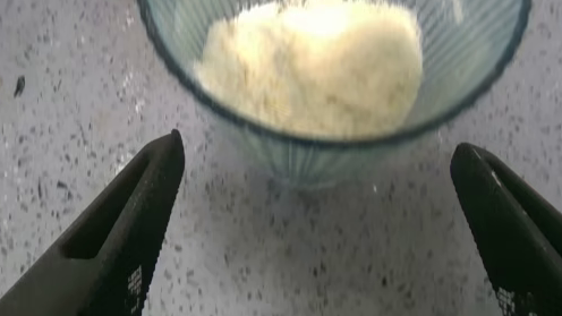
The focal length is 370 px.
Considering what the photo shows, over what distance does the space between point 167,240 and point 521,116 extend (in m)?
0.185

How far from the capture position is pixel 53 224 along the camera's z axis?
17.3cm

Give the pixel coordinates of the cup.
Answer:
(322, 154)

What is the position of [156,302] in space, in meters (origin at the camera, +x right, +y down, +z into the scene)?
(-0.056, 0.065, 0.165)

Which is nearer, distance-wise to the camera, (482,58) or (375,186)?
(482,58)

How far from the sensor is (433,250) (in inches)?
6.63

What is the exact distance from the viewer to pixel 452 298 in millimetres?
164

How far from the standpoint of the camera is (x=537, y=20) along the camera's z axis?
0.195 meters

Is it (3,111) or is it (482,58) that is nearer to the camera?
(482,58)

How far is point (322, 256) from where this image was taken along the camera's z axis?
168 mm

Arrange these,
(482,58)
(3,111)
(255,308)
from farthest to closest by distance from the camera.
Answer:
(3,111) → (255,308) → (482,58)

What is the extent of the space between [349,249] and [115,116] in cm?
13.2

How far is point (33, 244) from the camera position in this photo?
0.560ft

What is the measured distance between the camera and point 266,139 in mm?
77

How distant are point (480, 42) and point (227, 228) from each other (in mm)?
126

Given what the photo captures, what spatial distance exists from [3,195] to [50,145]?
31 mm

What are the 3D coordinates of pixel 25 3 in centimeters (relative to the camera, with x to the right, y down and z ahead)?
(-13.7, -8.2, 19.9)

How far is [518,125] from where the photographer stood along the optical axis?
7.16 inches
